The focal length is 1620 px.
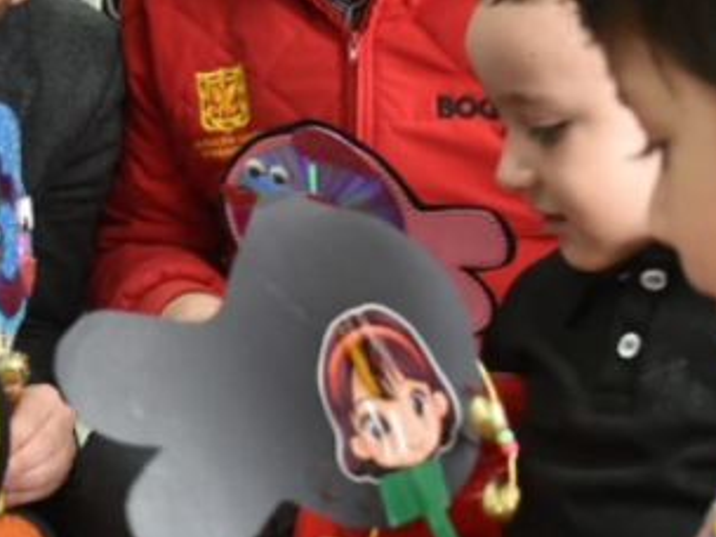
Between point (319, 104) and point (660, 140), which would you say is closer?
point (660, 140)

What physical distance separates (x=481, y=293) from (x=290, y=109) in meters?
0.35

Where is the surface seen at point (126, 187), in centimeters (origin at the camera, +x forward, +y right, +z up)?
(152, -22, 8)

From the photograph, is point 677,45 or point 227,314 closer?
point 677,45

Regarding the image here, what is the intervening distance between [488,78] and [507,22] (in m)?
0.04

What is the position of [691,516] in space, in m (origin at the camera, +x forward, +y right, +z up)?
(1.08, 0.20, -0.15)

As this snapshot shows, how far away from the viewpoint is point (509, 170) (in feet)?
3.49

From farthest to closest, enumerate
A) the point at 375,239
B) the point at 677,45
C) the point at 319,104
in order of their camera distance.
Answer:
1. the point at 319,104
2. the point at 375,239
3. the point at 677,45

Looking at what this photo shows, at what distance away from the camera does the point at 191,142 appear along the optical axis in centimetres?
147

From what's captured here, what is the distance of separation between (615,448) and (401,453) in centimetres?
23

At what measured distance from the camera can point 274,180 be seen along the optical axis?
1200 mm

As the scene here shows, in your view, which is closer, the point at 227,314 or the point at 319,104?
the point at 227,314

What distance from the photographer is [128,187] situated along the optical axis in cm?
151

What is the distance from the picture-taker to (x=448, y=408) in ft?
3.05

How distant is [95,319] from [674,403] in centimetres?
38

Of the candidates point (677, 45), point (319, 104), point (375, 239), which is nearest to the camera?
point (677, 45)

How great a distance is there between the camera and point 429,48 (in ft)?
4.63

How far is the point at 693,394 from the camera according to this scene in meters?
1.08

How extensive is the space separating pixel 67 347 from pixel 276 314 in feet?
0.40

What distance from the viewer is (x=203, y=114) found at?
145 centimetres

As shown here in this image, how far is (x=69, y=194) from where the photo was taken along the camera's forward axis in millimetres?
1501

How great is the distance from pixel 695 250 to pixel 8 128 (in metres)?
0.76

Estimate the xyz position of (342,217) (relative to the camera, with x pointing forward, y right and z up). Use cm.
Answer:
(92, -1, 3)
